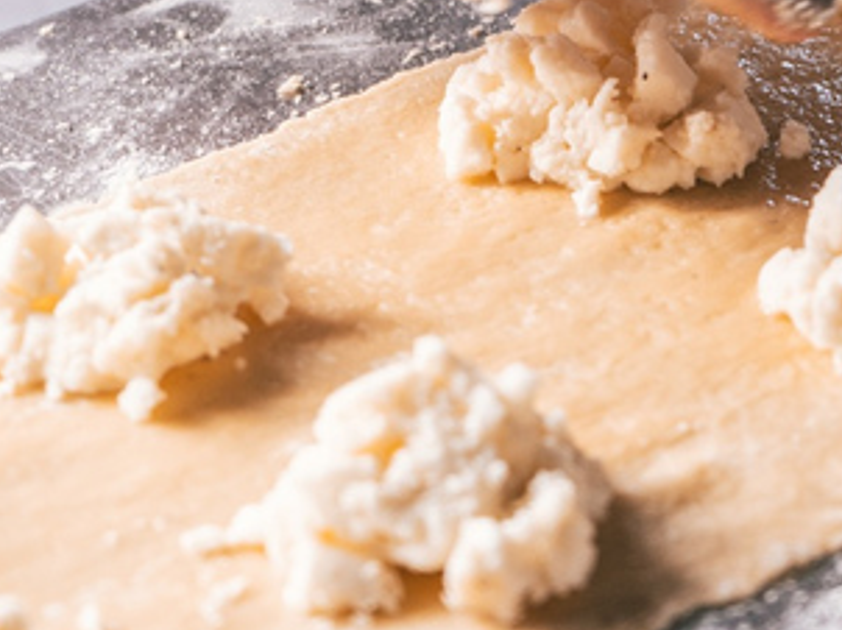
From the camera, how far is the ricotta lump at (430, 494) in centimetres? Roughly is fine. 43 centimetres
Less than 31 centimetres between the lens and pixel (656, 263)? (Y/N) N
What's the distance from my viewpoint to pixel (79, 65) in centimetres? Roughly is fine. 57 centimetres
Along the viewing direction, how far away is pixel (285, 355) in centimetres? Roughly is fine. 48 centimetres
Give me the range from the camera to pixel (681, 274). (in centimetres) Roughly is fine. 50 centimetres
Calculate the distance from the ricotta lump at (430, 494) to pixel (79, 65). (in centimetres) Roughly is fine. 17 centimetres
